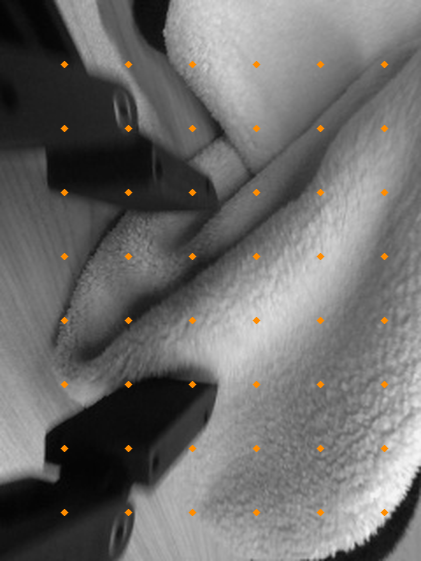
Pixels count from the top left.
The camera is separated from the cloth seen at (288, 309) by 9.4cm.
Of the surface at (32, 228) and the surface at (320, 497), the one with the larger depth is the surface at (32, 228).
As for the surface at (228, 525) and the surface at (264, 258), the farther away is the surface at (228, 525).
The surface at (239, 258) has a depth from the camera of 9.3cm.
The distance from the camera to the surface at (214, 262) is 10.3cm.
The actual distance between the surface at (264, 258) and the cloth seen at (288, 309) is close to 1.4cm.
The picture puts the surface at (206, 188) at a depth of 9.4cm.
